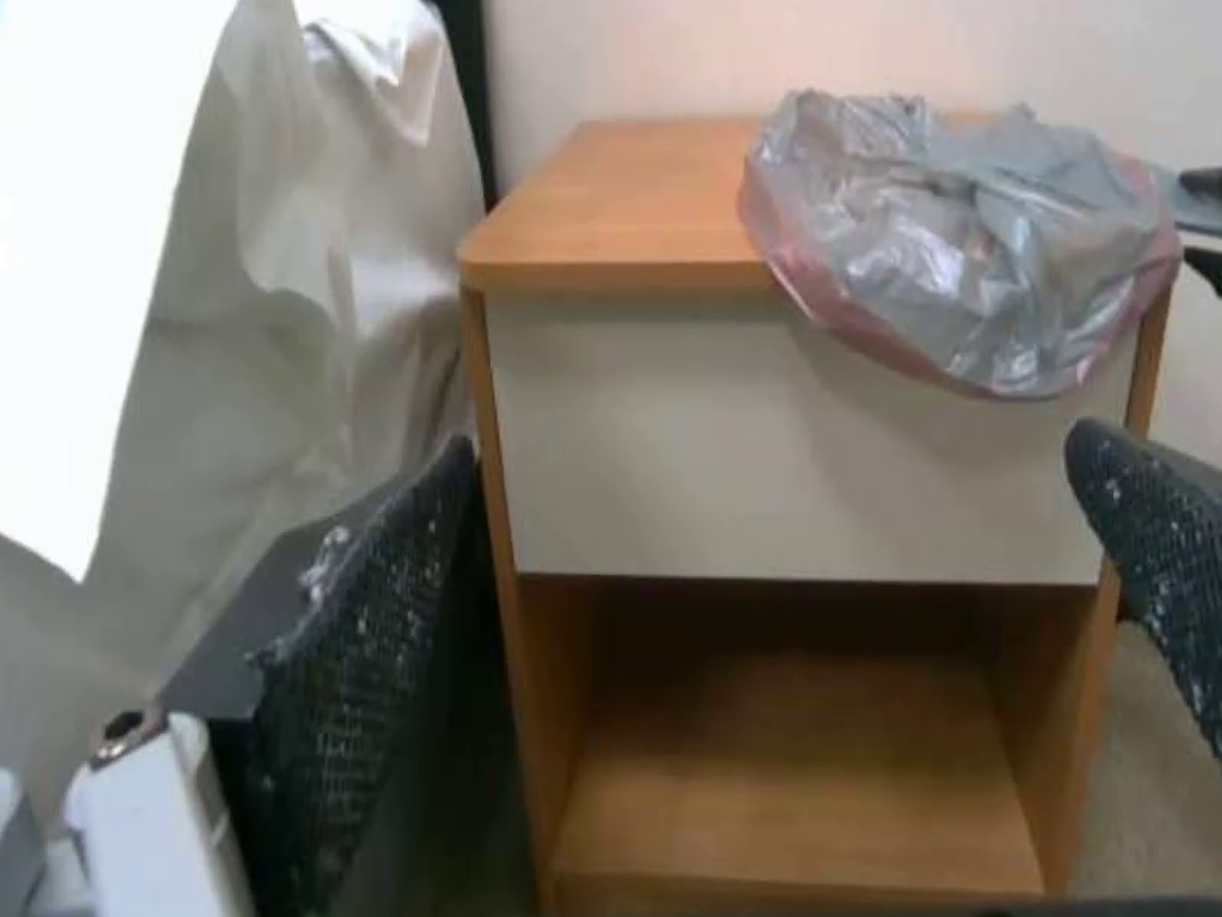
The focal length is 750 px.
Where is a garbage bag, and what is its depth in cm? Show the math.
Pixel: (982, 254)
Edges: (745, 170), (1154, 299)
Size in pixels = √((1154 − 745)² + (299 − 170)²) = 429 px
True size ≈ 22.9 cm
Depth = focal length × true size ÷ size in pixels = 750 × 22.9 ÷ 429 = 40.0 cm
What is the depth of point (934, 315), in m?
0.365
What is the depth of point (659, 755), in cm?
66.0
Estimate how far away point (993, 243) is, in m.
0.388
